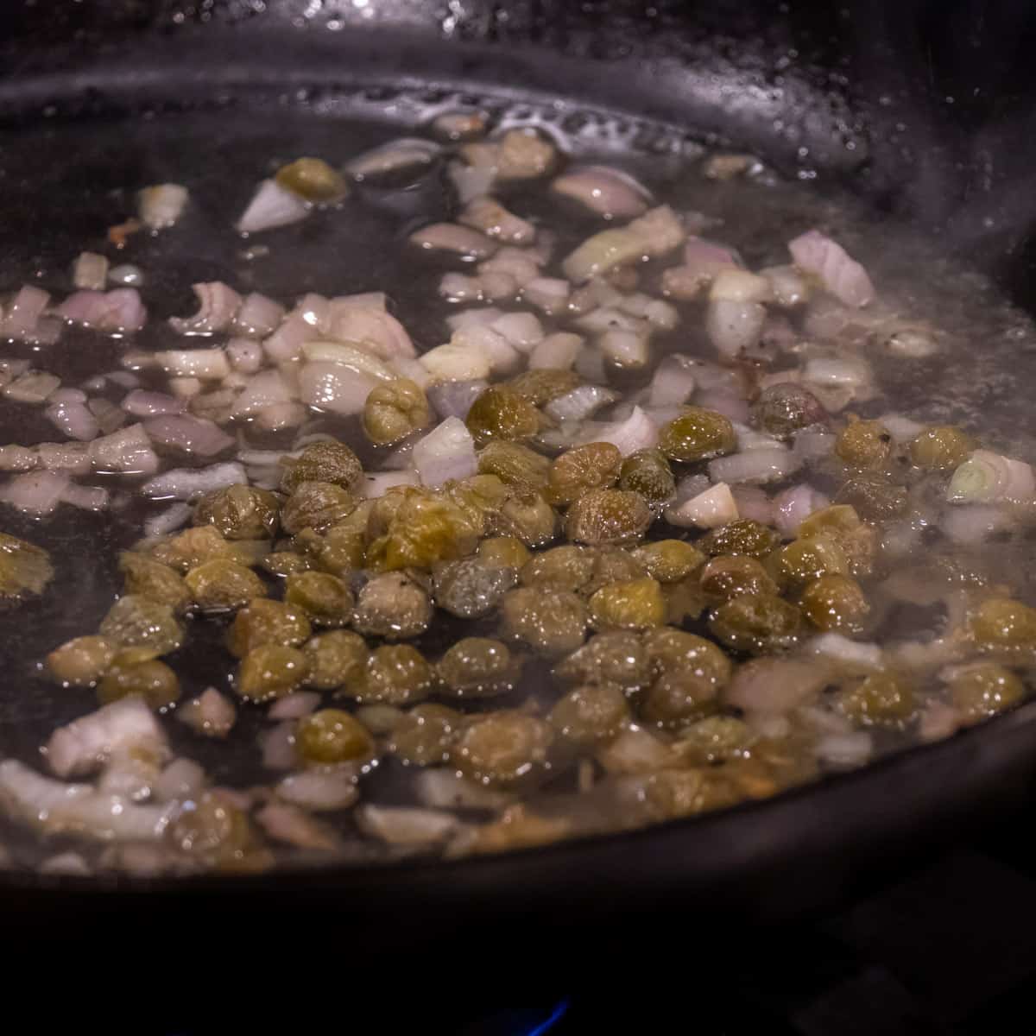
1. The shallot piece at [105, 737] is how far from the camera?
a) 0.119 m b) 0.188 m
b
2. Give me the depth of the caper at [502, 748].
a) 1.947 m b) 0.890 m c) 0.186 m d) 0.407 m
c
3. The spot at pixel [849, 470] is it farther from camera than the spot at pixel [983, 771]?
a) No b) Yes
b
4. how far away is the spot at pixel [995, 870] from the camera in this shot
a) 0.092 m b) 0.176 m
b
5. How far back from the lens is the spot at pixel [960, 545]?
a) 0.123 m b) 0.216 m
b
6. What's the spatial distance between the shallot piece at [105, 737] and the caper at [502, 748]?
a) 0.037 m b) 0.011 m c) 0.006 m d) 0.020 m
a
